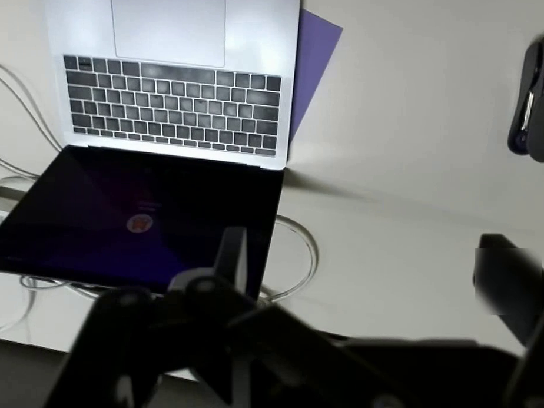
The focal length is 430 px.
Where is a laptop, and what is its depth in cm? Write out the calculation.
Pixel: (175, 52)
Opposite edges: (53, 60), (293, 80)
Apparent size = √((293 - 53)² + (80 - 60)²) = 241 px
Real size ≈ 30.7 cm
Distance from the camera = focal length · real size / apparent size = 430 · 30.7 / 241 = 54.8 cm
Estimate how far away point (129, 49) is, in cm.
53.1
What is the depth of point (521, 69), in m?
0.50
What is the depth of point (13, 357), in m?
0.80
